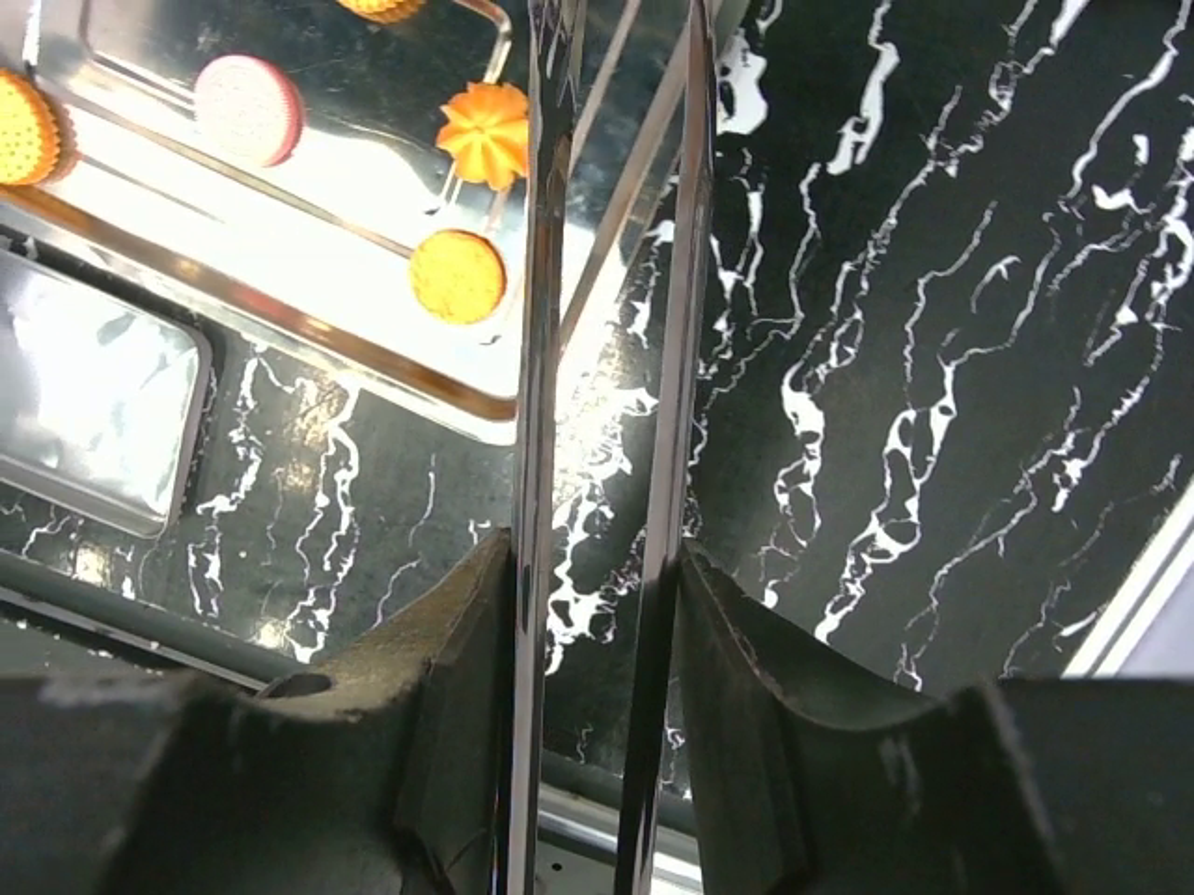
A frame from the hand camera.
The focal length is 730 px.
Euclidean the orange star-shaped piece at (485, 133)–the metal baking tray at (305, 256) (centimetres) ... 11
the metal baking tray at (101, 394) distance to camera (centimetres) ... 37
